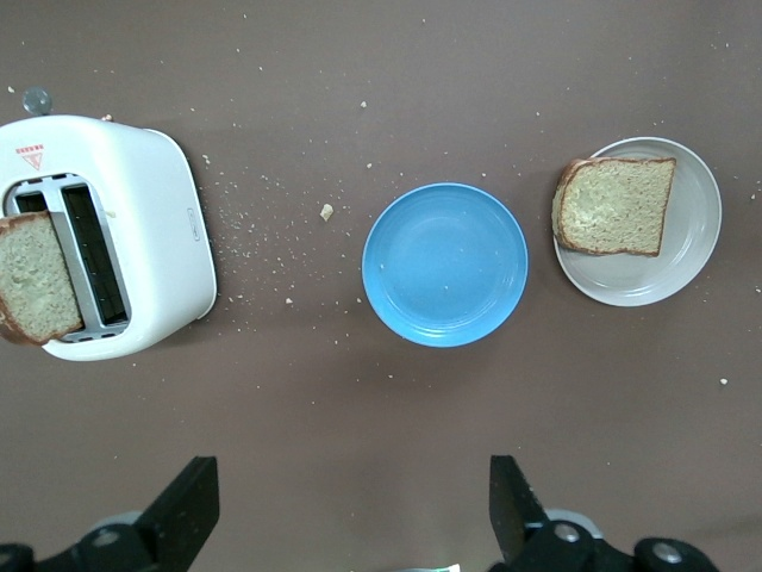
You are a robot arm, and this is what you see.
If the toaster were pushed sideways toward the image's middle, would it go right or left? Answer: right
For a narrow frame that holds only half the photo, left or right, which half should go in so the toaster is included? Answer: left
